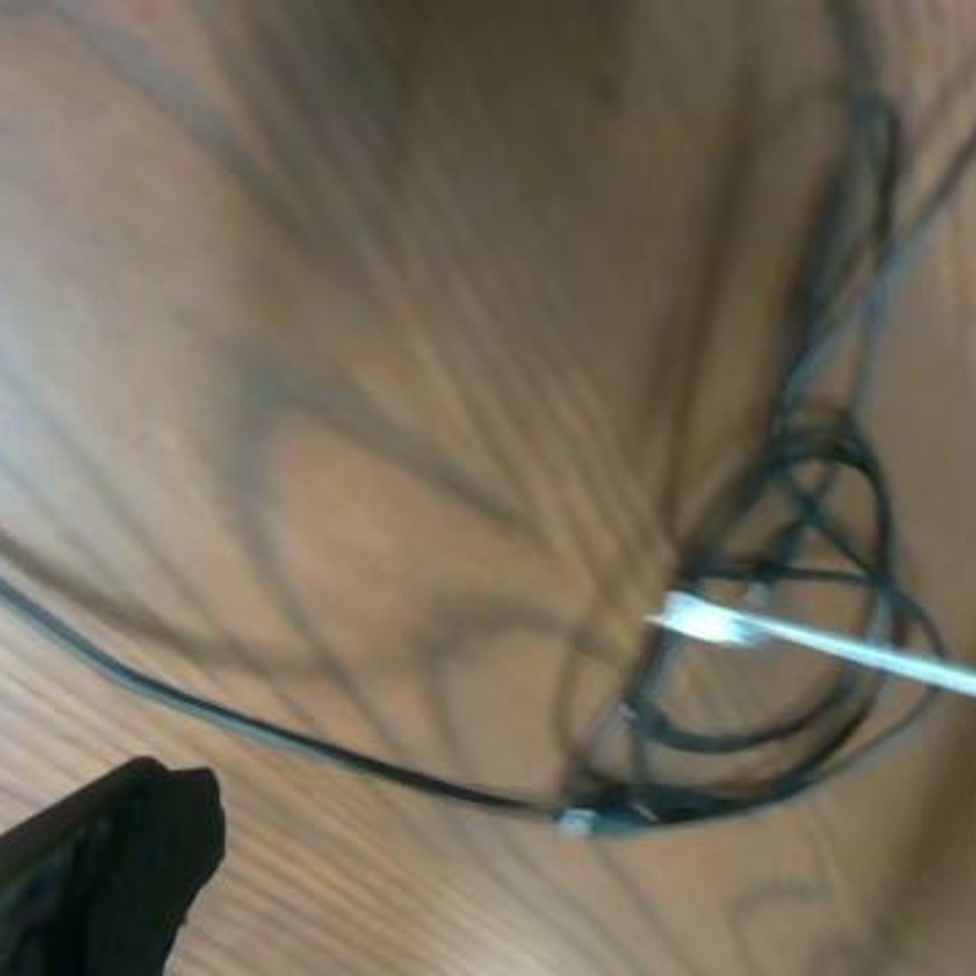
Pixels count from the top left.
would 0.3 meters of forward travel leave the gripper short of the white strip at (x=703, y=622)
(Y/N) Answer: N
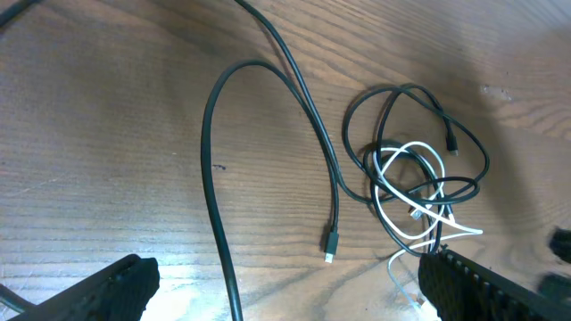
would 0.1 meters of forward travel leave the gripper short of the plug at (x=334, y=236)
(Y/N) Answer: Y
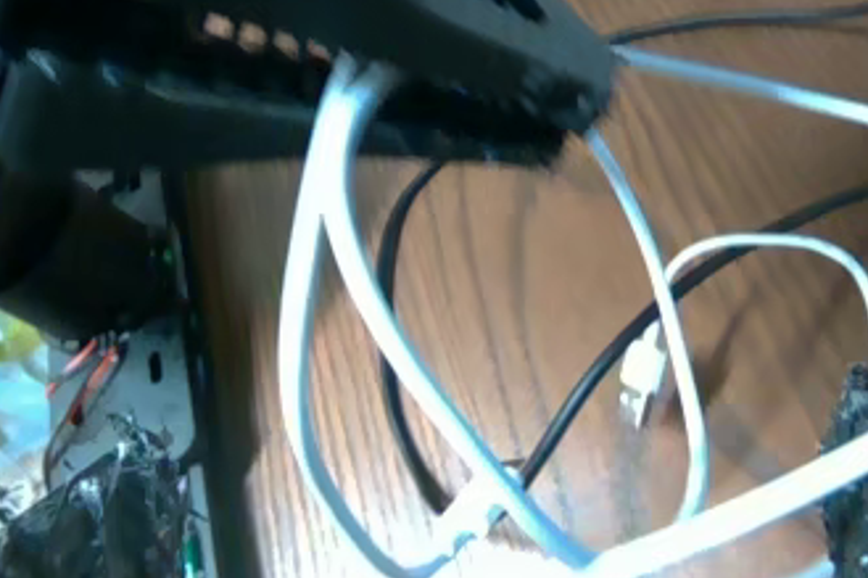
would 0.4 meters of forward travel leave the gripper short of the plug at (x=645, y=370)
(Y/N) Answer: N
